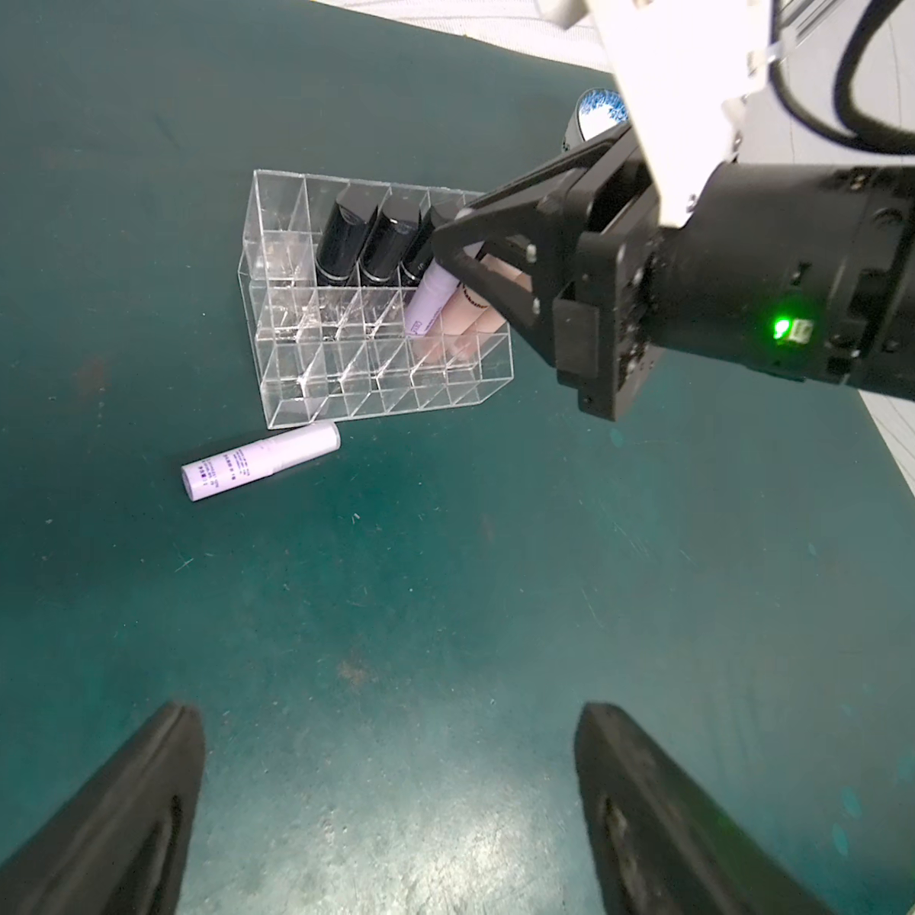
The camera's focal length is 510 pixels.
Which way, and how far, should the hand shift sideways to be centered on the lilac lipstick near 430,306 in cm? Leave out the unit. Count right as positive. 1.9
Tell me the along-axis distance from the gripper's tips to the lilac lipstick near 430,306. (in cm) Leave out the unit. 18.6
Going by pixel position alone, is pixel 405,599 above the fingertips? yes
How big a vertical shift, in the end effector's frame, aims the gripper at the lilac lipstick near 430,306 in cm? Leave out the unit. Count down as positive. -3.1
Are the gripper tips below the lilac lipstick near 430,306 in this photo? yes
